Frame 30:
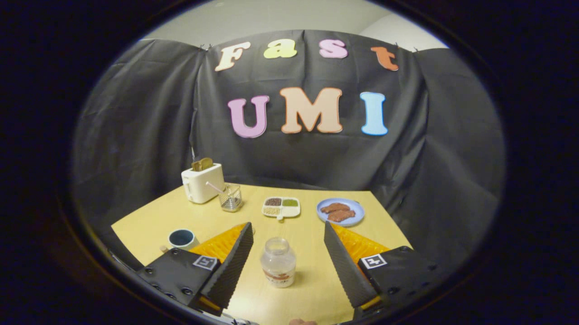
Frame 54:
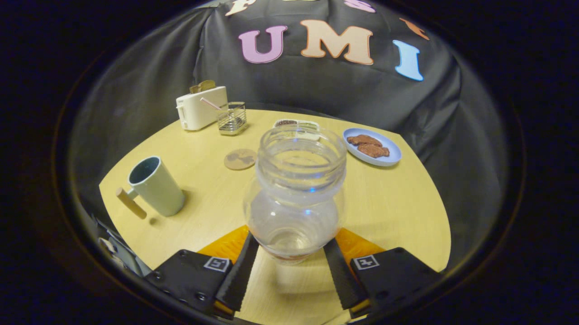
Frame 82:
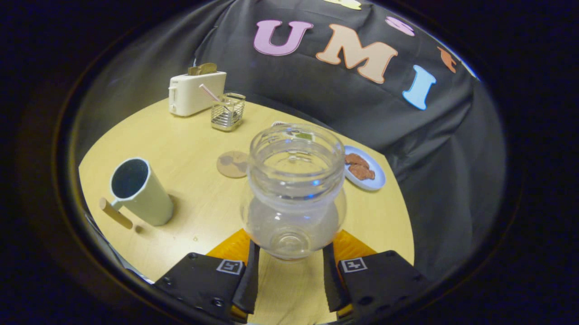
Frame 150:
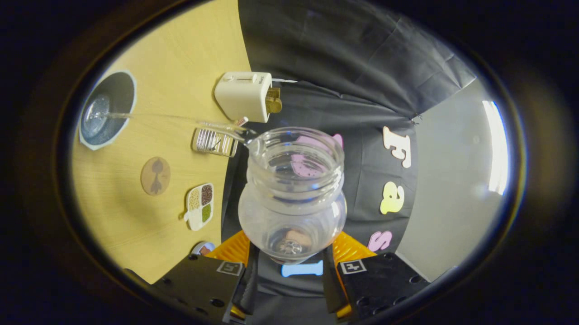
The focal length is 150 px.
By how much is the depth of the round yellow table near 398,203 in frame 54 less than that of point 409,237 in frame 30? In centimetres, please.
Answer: 39.5 centimeters
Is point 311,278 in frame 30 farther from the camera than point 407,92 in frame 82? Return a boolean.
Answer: False
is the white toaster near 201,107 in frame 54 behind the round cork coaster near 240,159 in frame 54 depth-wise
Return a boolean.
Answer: True
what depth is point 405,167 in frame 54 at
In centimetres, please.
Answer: 35.3 centimeters
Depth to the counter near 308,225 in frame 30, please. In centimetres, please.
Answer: 48.0 centimeters
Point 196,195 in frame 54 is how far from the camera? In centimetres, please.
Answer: 25.1 centimeters
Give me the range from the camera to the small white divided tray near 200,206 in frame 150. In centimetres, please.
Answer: 35.4 centimeters
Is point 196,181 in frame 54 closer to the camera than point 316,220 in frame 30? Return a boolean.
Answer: True
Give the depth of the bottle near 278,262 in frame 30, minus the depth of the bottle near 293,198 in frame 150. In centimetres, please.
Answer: 11.7 centimeters
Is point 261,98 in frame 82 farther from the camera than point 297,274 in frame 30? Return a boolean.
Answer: True
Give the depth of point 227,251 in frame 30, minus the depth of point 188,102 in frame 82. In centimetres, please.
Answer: -26.2 centimeters
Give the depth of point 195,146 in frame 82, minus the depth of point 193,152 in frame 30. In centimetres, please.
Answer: -72.8 centimeters
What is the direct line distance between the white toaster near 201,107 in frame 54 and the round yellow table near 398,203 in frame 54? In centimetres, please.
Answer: 70.1 centimeters
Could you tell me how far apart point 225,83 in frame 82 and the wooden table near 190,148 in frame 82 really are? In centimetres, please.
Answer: 65.9 centimeters
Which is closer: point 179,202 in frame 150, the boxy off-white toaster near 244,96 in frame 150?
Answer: Point 179,202 in frame 150
